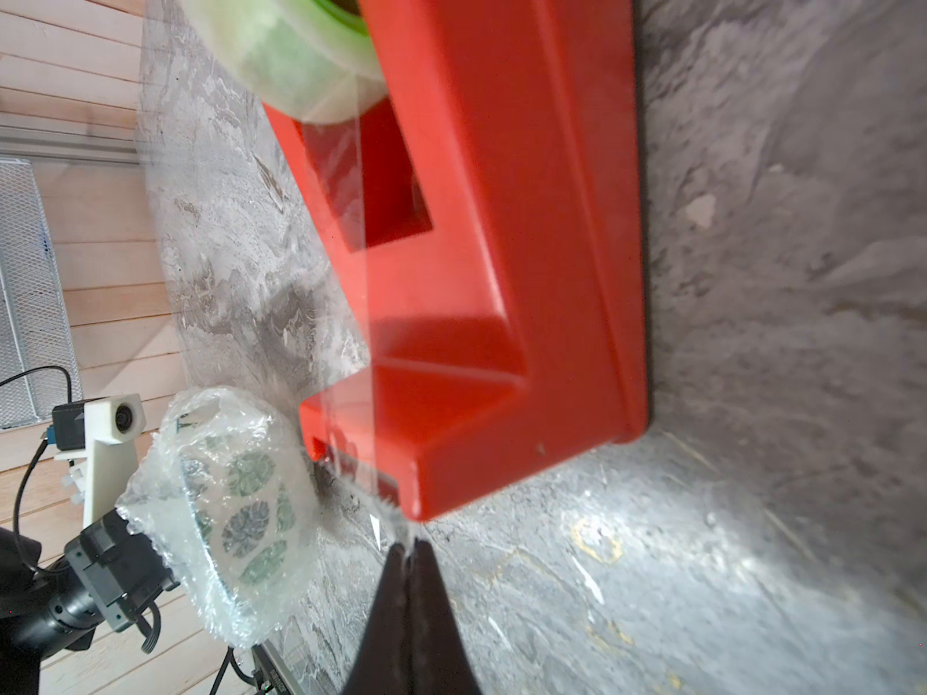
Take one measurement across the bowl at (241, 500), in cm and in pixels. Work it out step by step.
Real size: about 12.4 cm
Edges: (164, 416), (302, 595)
Apparent size = sqrt((302 - 164)^2 + (595 - 416)^2) = 226 px
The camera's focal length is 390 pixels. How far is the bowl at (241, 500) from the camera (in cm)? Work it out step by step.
Distance from the camera = focal length * real size / apparent size = 390 * 12.4 / 226 = 21.4 cm
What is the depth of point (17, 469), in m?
0.576
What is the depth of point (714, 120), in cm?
7.8
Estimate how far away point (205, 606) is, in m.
0.204
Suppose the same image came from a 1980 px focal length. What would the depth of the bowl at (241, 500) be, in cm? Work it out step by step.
Distance from the camera = focal length * real size / apparent size = 1980 * 12.4 / 226 = 108.6 cm
